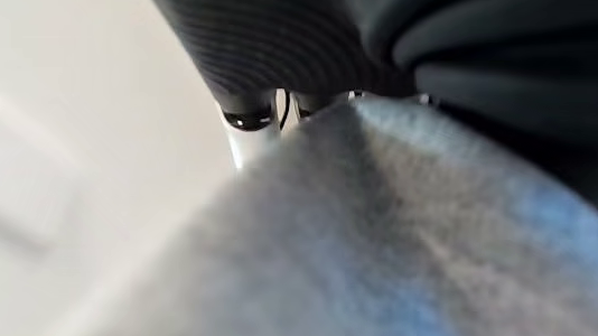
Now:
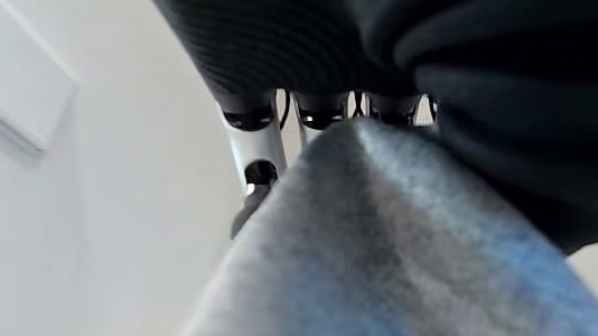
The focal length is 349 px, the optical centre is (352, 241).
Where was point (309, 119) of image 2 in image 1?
on the gripper
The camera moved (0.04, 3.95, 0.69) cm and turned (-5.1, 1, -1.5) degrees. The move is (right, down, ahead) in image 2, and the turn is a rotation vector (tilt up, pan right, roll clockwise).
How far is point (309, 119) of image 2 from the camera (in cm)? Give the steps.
Same point in image 1: it moves with the camera, so can't triangulate
Depth by eye ~ 11.7 cm
